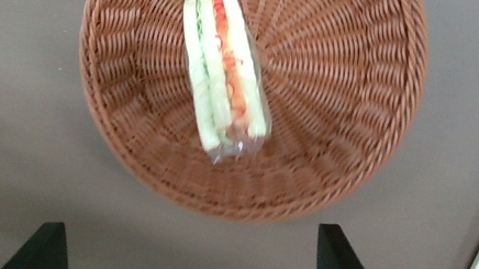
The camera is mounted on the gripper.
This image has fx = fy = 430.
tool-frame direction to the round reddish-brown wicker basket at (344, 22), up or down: up
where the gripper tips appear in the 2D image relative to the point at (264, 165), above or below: below
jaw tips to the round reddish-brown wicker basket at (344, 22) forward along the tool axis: 23.8 cm
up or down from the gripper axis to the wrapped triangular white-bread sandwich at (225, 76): up
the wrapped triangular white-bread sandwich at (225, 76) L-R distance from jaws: 1.2 cm to the right
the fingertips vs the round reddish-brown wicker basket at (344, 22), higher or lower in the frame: lower
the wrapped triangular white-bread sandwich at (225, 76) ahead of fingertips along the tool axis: 16.4 cm
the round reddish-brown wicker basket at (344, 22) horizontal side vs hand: right
